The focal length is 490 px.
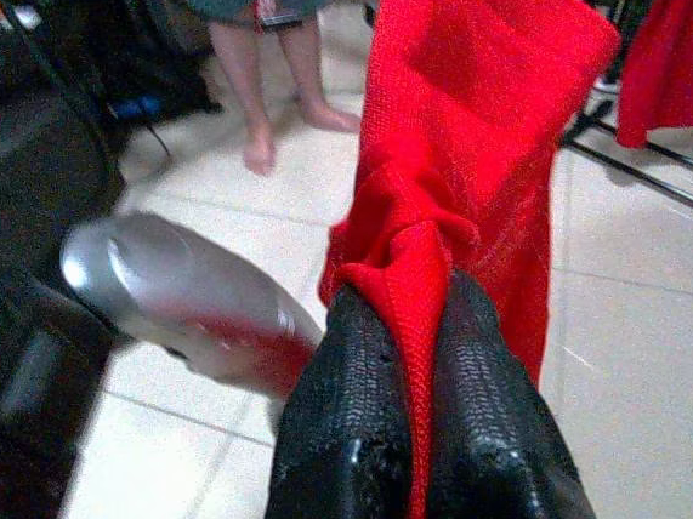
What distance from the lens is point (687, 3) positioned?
3.197ft

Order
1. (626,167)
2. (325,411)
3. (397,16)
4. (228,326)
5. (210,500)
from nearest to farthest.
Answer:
(325,411), (397,16), (228,326), (210,500), (626,167)

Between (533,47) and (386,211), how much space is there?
0.271 ft

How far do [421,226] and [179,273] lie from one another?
0.28 m

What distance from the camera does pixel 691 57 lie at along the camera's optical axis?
1.06 m

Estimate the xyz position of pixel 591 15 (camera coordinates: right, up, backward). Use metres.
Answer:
(0.068, 0.068, -0.132)

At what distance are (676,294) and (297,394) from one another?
115.6cm

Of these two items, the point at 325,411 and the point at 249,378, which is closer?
the point at 325,411

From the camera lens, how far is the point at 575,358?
3.035ft

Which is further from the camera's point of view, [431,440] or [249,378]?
[249,378]

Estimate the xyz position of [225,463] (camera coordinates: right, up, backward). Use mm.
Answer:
(-218, -368, -895)

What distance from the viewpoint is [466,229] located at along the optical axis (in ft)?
0.29

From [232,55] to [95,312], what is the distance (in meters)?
1.16

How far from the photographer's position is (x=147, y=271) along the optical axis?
0.31 meters

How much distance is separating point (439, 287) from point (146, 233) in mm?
297

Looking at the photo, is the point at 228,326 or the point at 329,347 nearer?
the point at 329,347

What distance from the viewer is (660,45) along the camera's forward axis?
103.6 centimetres

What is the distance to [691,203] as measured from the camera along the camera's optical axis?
1165 millimetres

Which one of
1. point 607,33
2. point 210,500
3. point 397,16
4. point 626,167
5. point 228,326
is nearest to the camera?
point 397,16

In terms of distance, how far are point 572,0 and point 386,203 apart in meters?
0.10

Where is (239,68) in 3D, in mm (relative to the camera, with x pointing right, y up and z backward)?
(-291, 521, -1327)

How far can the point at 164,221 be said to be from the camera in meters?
0.35

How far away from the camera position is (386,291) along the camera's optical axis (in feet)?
0.23
